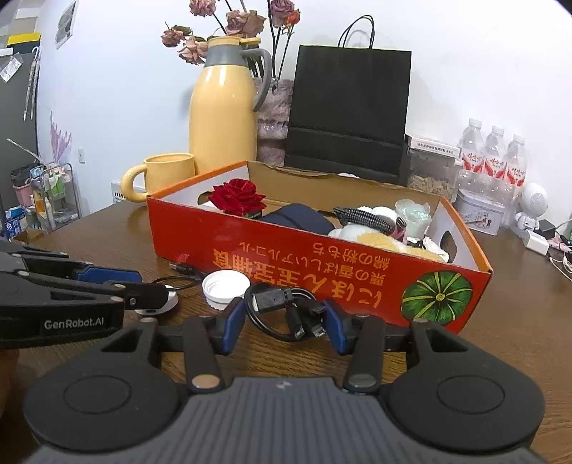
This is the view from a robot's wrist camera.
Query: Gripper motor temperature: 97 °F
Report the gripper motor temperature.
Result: 97 °F
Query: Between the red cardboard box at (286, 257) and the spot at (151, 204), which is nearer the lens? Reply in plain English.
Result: It looks like the red cardboard box at (286, 257) is nearer.
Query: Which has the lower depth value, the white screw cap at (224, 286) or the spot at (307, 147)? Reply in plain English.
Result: The white screw cap at (224, 286) is in front.
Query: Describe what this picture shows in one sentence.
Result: A black robotic gripper is in front of a wooden table that holds a red-sided open box full of assorted items, a yellow jug, some flowers and several clear bottles.
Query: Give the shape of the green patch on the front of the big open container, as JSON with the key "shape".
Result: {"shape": "round"}
